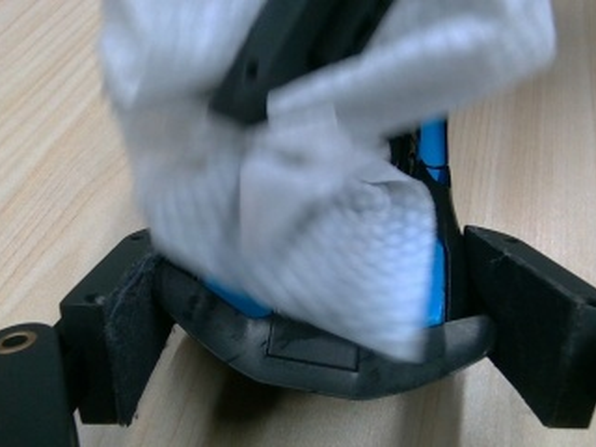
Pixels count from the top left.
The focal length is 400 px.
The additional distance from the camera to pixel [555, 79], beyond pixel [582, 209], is 1.3in.
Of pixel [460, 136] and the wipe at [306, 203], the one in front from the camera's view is the wipe at [306, 203].
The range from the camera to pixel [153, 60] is 2.3in.
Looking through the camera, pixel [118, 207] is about 5.0in away.
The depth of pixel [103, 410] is 2.5in.
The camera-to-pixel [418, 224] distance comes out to 2.7in.
